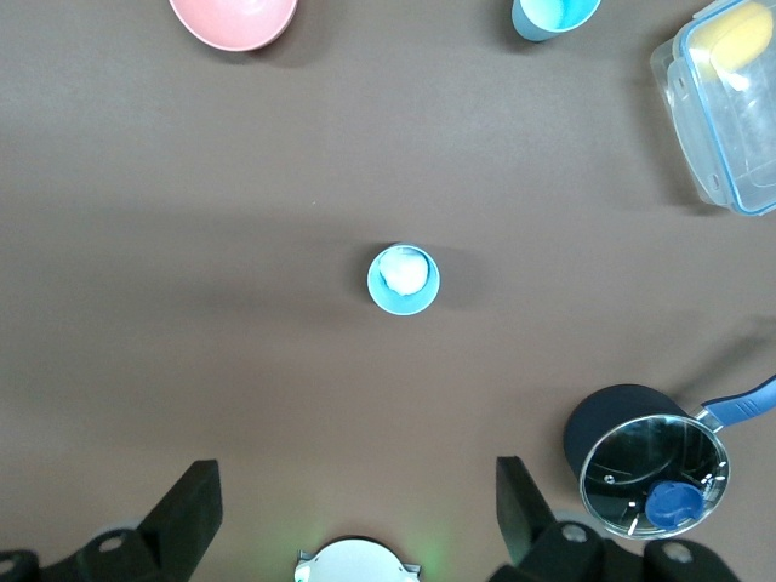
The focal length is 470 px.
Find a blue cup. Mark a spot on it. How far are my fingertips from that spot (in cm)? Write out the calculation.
Where the fingertips would meet: at (360, 463), depth ≈ 16.4 cm
Blue cup: at (397, 303), depth ≈ 55.4 cm
Ahead = object depth − fingertip depth = 55.4 − 16.4 = 39.0 cm
Right of the fingertips ≈ 1.8 cm
Down from the fingertips ≈ -4.7 cm
Straight-line distance = √(ahead² + right² + down²) = √(39.0² + 1.8² + (-4.7)²) = 39.3 cm
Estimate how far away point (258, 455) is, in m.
0.66
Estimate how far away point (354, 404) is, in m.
0.63
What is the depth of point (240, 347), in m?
0.61
